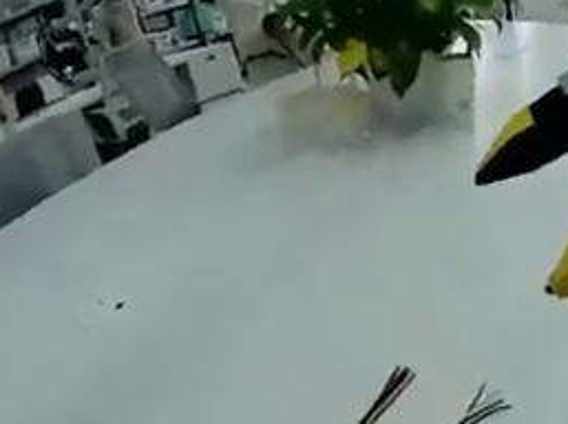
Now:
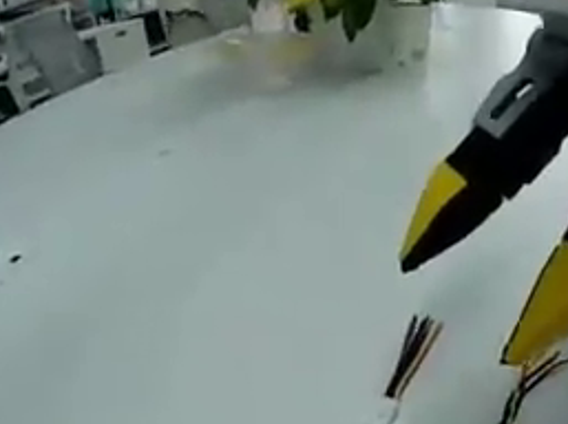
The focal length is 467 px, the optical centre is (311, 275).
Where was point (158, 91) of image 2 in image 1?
[235, 142]
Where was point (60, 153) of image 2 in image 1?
[154, 204]
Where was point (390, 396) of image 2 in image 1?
[364, 421]
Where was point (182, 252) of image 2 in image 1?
[244, 304]
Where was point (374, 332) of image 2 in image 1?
[367, 373]
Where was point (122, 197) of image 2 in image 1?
[203, 252]
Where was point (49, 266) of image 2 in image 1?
[146, 310]
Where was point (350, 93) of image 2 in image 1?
[401, 147]
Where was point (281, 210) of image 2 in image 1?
[322, 270]
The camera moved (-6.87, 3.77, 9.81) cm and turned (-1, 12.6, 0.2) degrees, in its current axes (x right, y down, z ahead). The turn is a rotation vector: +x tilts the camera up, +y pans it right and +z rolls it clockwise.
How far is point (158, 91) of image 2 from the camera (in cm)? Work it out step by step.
Match in image 1: (235, 142)
Lens distortion: too large to triangulate
Depth ≈ 73.8 cm
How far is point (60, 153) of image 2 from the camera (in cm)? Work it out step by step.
Match in image 1: (154, 204)
Lens distortion: too large to triangulate
Depth ≈ 54.8 cm
